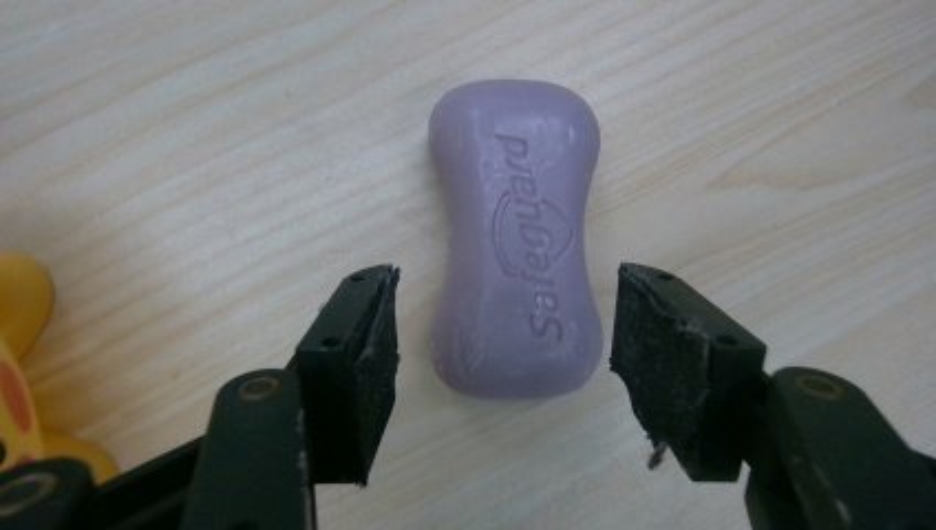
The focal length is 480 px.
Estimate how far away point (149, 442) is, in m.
0.15
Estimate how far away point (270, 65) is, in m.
0.16
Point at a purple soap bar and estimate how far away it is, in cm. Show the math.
Position in the image: (515, 138)
Edge pixels: (513, 80), (517, 396)
Apparent span = √((517 - 513)² + (396 - 80)²) = 316 px
Physical span ≈ 9.1 cm
Distance from the camera = focal length × physical span / apparent span = 480 × 9.1 / 316 = 13.8 cm
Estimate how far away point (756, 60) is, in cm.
17.9
